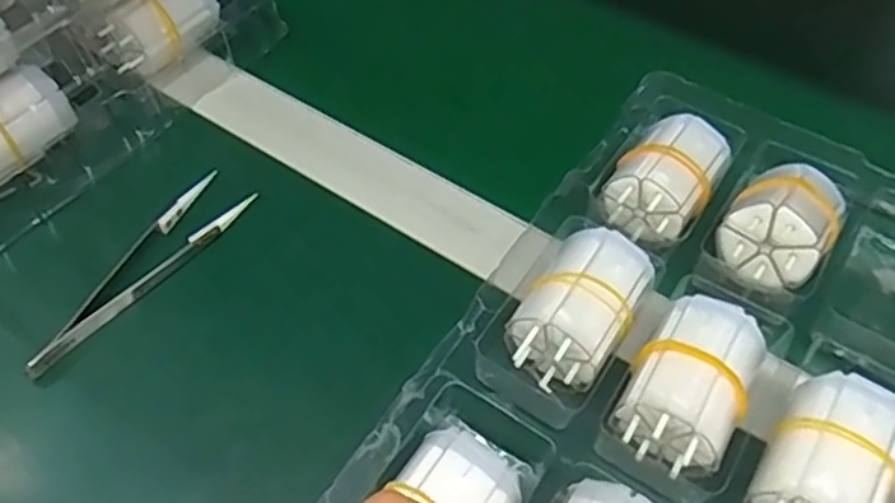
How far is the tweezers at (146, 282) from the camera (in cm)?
34.5
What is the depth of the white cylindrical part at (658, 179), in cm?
35.4
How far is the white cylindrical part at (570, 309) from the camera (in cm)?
30.9
